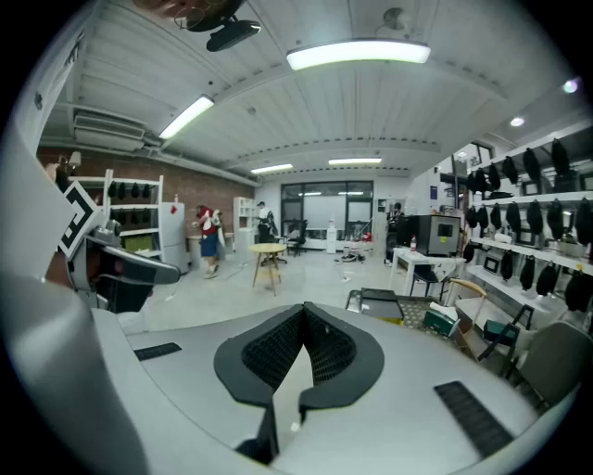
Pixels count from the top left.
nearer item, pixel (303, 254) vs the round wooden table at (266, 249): the round wooden table at (266, 249)
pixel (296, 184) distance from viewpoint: 4.89 meters
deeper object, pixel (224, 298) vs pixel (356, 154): pixel (356, 154)
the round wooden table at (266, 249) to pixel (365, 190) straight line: 3.95 meters
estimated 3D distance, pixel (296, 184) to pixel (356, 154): 2.38 meters
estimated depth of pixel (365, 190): 4.36 meters
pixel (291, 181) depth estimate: 4.86 meters
